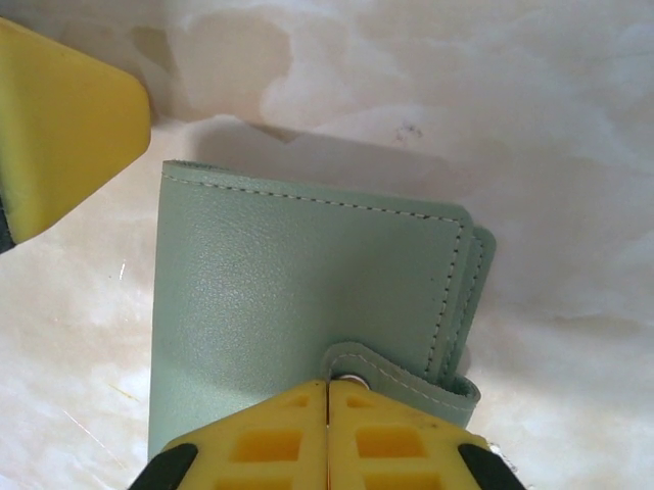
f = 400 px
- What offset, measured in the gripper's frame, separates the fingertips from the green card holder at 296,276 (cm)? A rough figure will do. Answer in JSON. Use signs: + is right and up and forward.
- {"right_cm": -1, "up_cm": 3, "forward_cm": 1}
